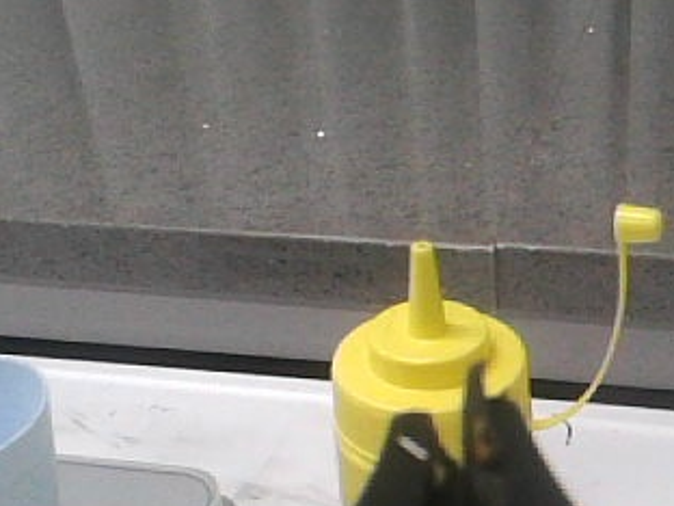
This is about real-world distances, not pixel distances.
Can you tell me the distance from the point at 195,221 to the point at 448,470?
0.511 m

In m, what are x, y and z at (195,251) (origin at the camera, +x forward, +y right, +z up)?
(0.603, -0.078, 0.001)

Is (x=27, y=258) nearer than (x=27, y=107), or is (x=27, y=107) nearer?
(x=27, y=258)

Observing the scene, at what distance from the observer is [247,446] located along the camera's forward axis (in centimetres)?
57.6

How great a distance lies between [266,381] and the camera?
0.629 metres

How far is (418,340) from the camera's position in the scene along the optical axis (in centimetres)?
32.9

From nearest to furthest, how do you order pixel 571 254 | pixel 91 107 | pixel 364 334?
pixel 364 334, pixel 571 254, pixel 91 107

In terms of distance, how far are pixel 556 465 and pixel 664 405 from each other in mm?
85

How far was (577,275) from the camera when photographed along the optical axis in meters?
0.537

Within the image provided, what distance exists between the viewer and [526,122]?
70.8 cm

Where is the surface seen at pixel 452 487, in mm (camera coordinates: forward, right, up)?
(104, 11, -23)

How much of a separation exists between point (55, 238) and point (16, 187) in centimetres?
6.6

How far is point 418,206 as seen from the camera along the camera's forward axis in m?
0.599

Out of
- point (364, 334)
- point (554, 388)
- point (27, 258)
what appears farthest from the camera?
point (27, 258)

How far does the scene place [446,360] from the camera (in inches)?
12.62

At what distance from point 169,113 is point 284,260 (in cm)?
23.9

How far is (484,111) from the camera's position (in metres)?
0.737

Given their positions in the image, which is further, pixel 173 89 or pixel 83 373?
pixel 173 89

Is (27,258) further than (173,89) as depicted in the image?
No

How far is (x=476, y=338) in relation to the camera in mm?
329

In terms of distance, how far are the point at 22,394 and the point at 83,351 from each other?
0.267 meters

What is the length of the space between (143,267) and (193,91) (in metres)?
0.245

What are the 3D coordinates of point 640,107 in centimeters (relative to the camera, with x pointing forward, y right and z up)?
(71.8, 21.0, 10.1)
